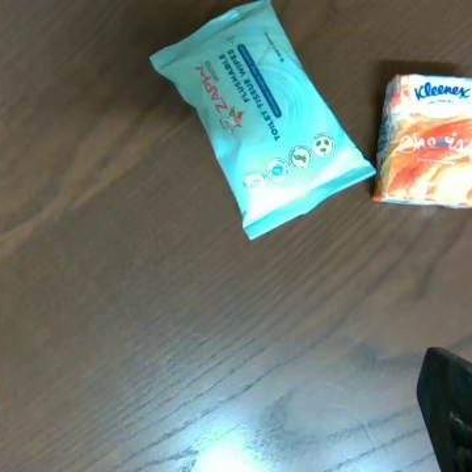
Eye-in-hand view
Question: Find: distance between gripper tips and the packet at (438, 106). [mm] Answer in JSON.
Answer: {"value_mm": 226}

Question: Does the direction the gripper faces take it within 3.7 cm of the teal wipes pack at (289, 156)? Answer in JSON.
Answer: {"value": false}

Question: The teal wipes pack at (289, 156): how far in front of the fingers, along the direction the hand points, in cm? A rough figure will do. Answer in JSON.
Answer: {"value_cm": 18}

